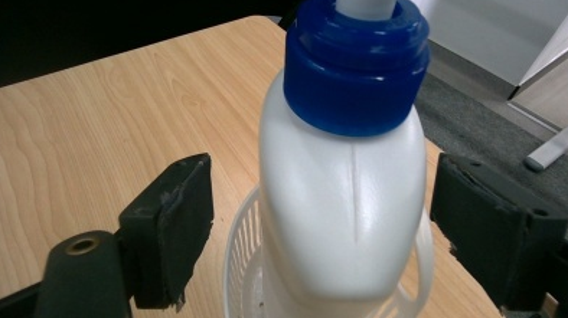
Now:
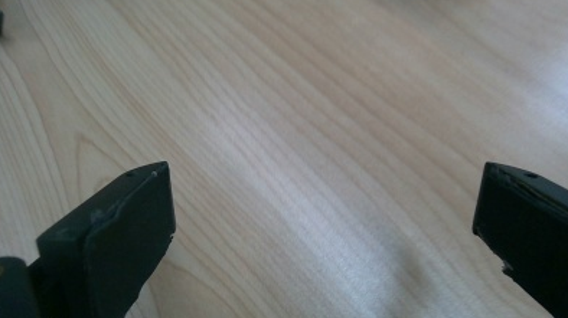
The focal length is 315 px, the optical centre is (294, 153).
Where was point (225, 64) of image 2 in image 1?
out of view
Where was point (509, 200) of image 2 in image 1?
on the gripper
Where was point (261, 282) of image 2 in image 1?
out of view
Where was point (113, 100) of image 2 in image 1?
out of view
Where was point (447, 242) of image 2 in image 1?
out of view
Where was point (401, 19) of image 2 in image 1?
out of view
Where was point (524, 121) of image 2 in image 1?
out of view
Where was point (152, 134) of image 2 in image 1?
out of view
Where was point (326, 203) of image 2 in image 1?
out of view
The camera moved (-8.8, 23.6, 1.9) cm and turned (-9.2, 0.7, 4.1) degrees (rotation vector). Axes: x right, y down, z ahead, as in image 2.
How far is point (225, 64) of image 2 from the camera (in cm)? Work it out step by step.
In image 1: out of view, so can't triangulate
Depth ≈ 17.9 cm
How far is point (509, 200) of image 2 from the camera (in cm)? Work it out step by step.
In image 1: it moves with the camera, so can't triangulate
Depth ≈ 7.7 cm
